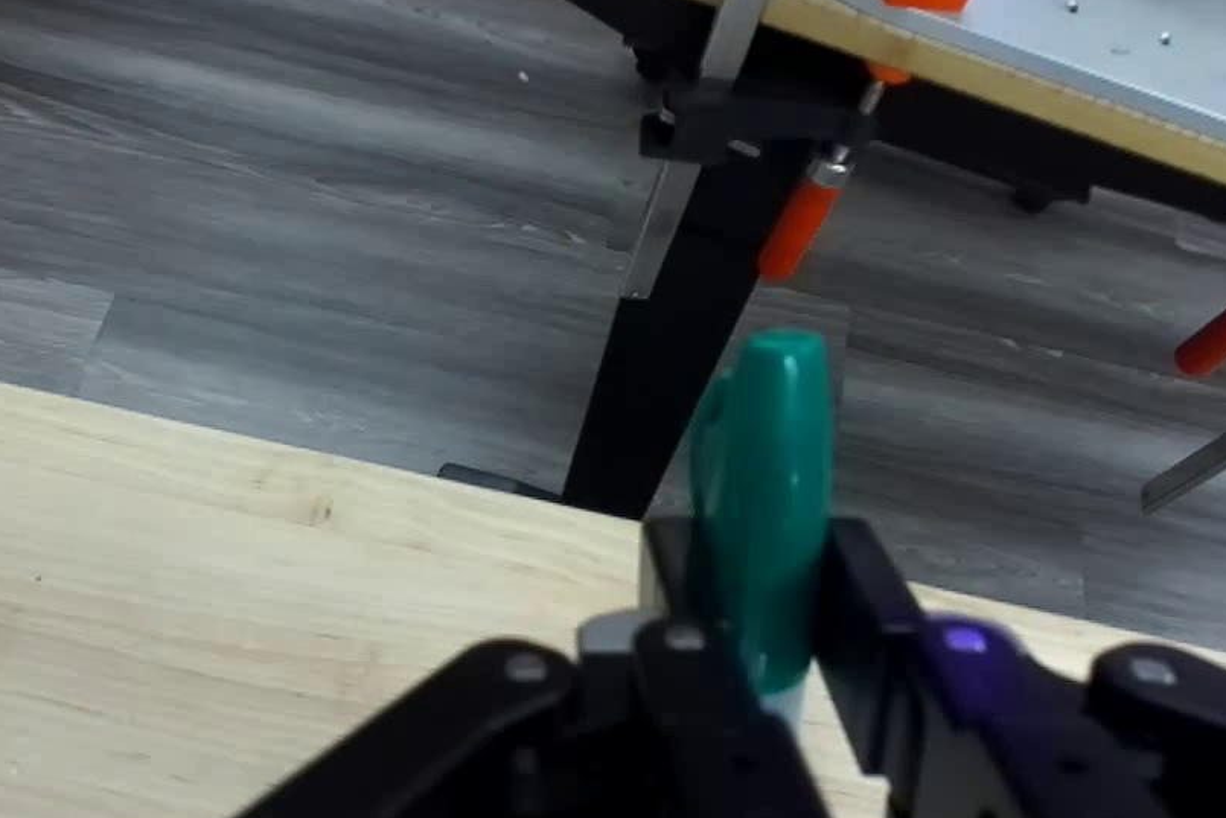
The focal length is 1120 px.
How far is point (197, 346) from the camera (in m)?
1.339
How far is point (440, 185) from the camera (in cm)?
148.3
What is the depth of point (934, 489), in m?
1.397
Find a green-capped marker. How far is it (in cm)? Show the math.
Position in the image: (759, 437)
Edges: (696, 526), (827, 526)
Span in pixels = 827 − 696 = 131 px
Physical span ≈ 1.9 cm
Distance from the camera = focal length × physical span ÷ span in pixels = 1120 × 1.9 ÷ 131 = 16.2 cm
